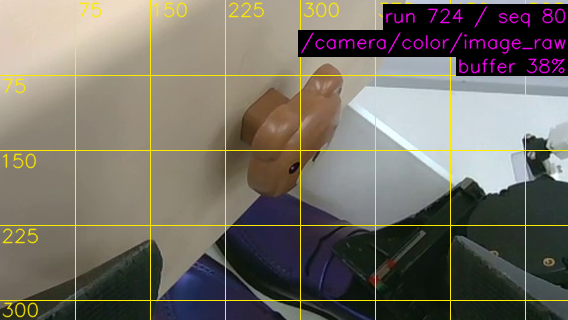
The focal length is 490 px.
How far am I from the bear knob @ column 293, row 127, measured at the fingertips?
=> Approximately 2.4 inches.
